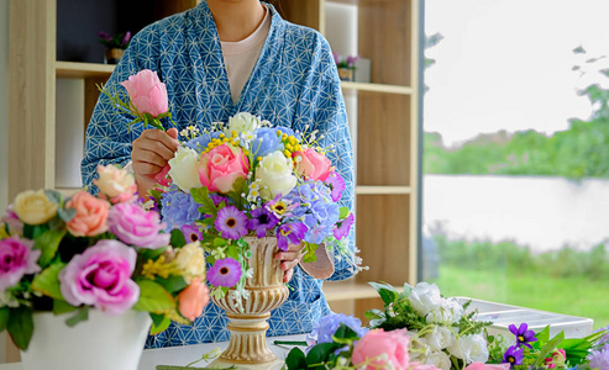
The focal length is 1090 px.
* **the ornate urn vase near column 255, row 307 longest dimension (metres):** 0.2
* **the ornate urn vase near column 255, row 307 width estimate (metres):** 0.1
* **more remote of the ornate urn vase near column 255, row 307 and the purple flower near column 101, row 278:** ornate urn vase
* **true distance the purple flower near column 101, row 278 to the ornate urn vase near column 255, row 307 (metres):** 0.4
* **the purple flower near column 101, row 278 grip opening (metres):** 0.1
